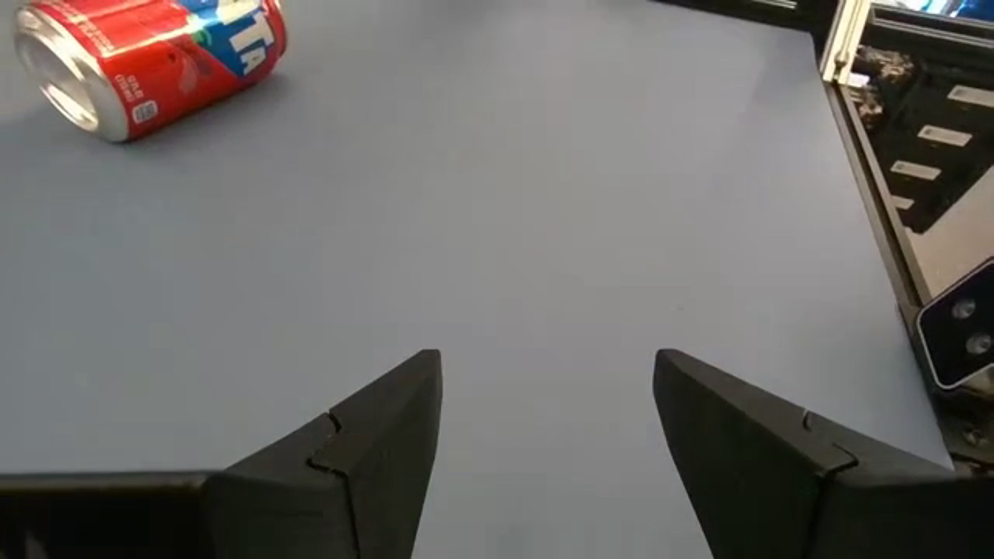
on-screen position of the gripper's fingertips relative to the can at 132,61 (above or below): Below.
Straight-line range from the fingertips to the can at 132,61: 281 mm.
